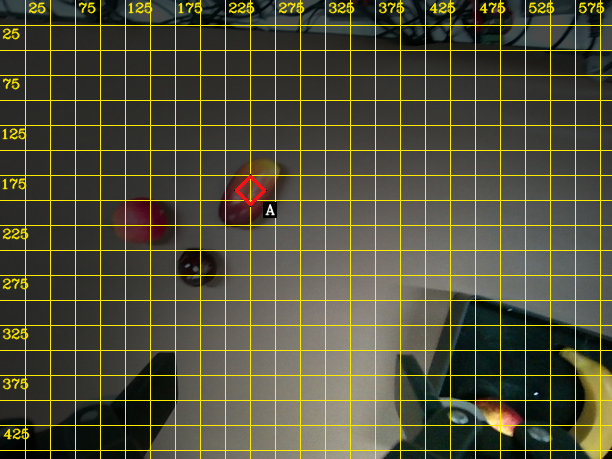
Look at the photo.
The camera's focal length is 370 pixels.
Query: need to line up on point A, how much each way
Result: Left by 7.8 cm and up by 9.1 cm
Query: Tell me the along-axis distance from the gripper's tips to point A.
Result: 39.3 cm
